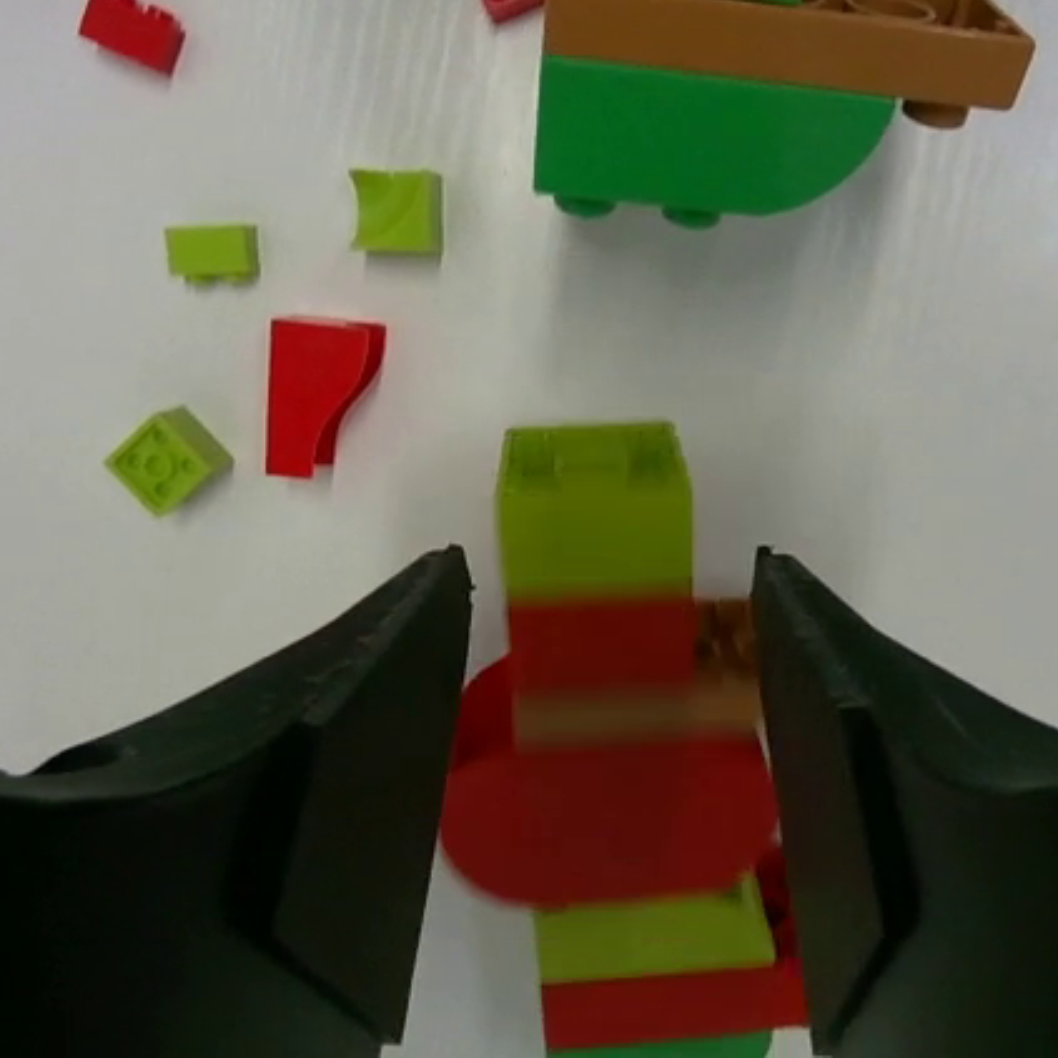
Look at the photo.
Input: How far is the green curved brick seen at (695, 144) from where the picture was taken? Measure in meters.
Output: That's 0.131 meters.
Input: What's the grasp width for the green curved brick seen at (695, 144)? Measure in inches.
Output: Roughly 0.8 inches.
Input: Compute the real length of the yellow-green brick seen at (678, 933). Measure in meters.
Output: It's about 0.045 meters long.
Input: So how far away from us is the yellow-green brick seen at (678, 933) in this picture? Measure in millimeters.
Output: 195 millimeters, roughly.
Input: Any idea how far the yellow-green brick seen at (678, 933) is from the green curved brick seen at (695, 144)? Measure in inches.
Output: The distance is about 5.9 inches.
